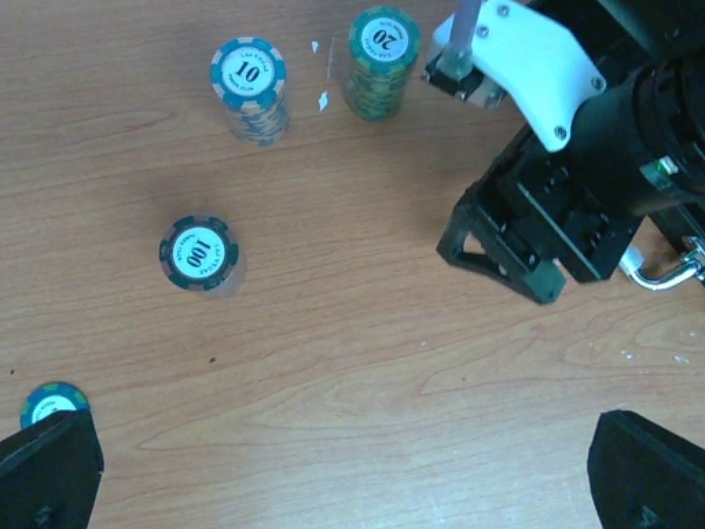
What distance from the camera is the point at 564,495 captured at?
0.340 meters

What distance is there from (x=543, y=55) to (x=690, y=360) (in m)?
0.241

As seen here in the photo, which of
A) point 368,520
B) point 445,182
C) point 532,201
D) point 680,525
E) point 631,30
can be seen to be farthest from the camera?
point 445,182

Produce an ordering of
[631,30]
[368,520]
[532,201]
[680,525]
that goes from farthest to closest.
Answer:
[368,520] → [532,201] → [631,30] → [680,525]

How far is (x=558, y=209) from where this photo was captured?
232mm

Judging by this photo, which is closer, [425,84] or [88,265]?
[88,265]

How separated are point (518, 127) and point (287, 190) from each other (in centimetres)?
16.2

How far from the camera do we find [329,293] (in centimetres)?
34.0

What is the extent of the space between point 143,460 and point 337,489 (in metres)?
0.117

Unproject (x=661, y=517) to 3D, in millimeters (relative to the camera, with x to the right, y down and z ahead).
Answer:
(43, 36, 77)

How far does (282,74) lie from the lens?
0.280 meters

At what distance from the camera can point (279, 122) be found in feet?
1.049

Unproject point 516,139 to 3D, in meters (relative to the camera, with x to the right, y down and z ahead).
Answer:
(0.076, -0.059, 0.251)

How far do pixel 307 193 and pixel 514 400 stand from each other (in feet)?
0.611

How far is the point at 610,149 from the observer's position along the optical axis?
0.214 metres

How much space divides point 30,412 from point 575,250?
30.6 centimetres

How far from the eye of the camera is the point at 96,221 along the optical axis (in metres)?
0.331

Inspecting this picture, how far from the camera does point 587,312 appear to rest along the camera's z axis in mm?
354

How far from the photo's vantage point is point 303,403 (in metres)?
0.331

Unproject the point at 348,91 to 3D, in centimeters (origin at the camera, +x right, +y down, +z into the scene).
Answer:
(-0.3, -11.0, 33.9)

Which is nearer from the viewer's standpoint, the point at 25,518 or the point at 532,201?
the point at 25,518

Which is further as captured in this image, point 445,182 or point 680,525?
point 445,182

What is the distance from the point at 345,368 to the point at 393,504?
87mm
